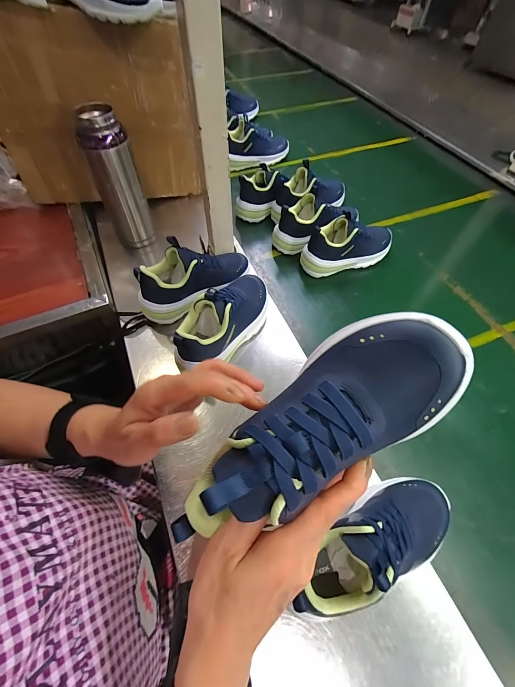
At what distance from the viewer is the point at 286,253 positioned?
2.132ft

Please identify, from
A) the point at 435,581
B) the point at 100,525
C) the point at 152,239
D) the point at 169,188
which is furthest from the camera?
the point at 169,188

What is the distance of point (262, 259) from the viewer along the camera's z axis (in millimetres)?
642

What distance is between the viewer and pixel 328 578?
0.30 m

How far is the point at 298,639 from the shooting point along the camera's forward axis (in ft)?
0.99

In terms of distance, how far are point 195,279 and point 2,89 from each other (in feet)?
1.44

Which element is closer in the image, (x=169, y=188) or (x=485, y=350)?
(x=485, y=350)

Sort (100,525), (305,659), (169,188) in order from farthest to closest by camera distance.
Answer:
(169,188), (305,659), (100,525)

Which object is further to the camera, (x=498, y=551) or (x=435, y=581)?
(x=498, y=551)

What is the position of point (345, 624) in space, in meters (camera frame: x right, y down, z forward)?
(0.091, 0.293, 0.306)

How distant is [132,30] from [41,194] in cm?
35.1

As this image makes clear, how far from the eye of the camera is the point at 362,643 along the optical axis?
11.79 inches

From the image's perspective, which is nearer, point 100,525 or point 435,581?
point 100,525

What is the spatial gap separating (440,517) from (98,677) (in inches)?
13.25

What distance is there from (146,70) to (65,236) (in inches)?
12.91

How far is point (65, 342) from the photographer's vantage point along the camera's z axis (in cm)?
71.7

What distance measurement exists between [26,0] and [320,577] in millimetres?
828

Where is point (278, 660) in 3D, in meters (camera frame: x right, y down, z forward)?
(0.021, 0.315, 0.292)

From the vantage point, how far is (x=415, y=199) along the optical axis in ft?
2.47

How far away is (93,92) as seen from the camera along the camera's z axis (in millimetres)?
502

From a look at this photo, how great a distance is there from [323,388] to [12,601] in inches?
9.24

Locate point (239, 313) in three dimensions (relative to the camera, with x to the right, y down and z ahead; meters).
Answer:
(-0.027, -0.044, 0.433)

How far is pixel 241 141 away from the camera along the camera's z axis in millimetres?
788
